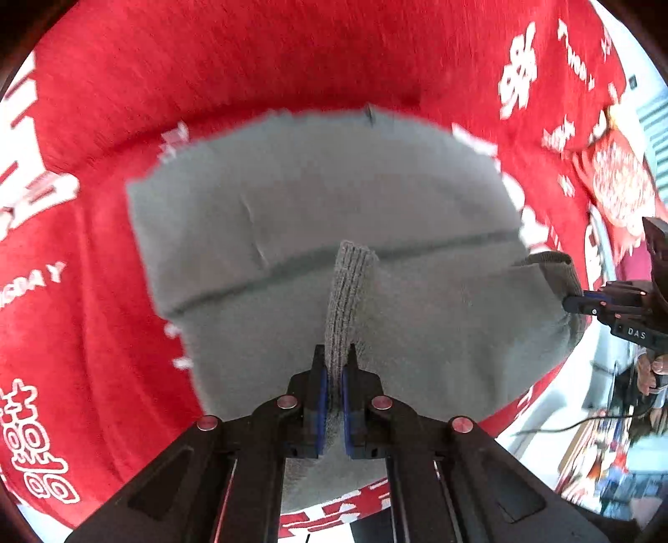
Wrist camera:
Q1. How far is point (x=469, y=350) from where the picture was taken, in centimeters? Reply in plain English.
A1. From the lens, point (x=469, y=350) is about 16.8 cm away.

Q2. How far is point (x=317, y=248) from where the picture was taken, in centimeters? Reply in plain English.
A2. From the lens, point (x=317, y=248) is about 21.9 cm away.

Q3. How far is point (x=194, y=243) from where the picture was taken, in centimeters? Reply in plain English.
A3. From the lens, point (x=194, y=243) is about 19.9 cm away.

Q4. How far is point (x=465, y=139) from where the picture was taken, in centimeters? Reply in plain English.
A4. From the lens, point (x=465, y=139) is about 32.4 cm away.

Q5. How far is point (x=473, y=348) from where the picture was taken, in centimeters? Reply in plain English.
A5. From the lens, point (x=473, y=348) is about 16.9 cm away.

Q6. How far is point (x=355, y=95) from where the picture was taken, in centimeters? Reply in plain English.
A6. From the lens, point (x=355, y=95) is about 26.3 cm away.

